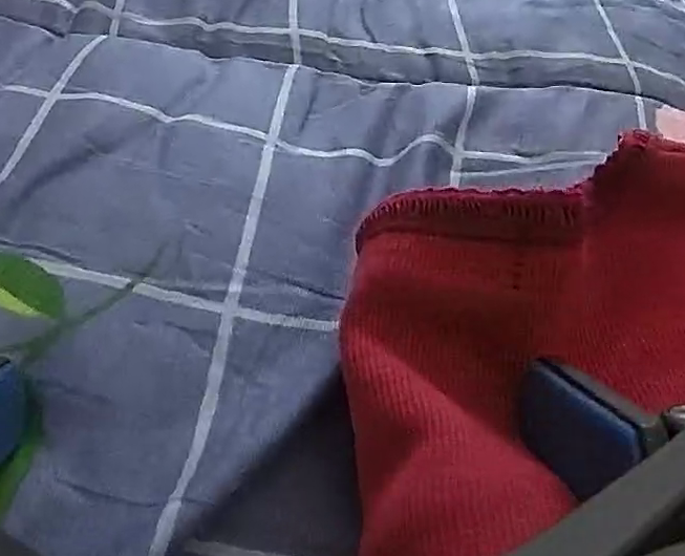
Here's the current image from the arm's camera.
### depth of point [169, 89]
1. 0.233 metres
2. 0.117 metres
1. 0.233 metres

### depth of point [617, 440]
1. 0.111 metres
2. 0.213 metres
1. 0.111 metres

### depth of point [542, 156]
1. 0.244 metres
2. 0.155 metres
1. 0.244 metres

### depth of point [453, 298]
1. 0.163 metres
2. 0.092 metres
1. 0.163 metres

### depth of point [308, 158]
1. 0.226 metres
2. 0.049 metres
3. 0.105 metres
1. 0.226 metres

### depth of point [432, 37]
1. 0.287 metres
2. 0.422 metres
1. 0.287 metres

